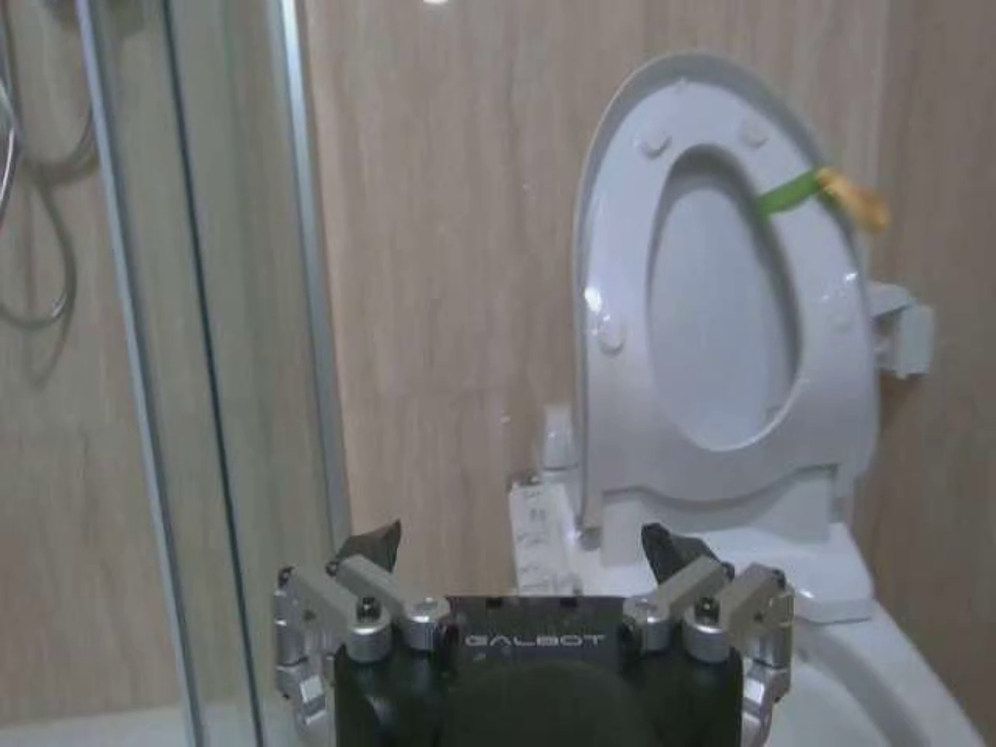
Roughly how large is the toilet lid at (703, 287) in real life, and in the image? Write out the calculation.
Real span: about 37.0 cm
Edge pixels: (578, 292), (863, 282)
Span in the image = sqrt((863 - 578)^2 + (292 - 282)^2) = 285 px
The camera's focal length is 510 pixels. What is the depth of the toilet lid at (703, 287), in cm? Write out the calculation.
Depth = focal length * real span / span in the image = 510 * 37.0 / 285 = 66.2 cm
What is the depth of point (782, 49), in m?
0.941
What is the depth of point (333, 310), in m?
0.968
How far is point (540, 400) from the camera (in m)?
1.012
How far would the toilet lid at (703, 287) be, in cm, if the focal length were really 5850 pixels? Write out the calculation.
Depth = focal length * real span / span in the image = 5850 * 37.0 / 285 = 759.5 cm
